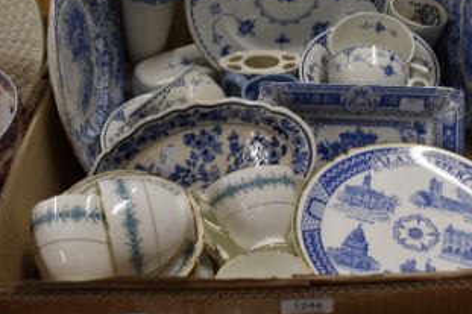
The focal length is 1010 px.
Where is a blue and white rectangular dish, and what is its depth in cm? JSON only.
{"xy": [374, 114], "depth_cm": 106.9}
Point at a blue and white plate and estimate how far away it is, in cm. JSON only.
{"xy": [410, 214], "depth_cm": 99.3}
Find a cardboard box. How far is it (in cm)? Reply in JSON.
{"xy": [324, 301], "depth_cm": 83.4}
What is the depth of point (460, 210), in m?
0.994
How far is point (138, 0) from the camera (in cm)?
114.0
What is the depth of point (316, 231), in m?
0.965
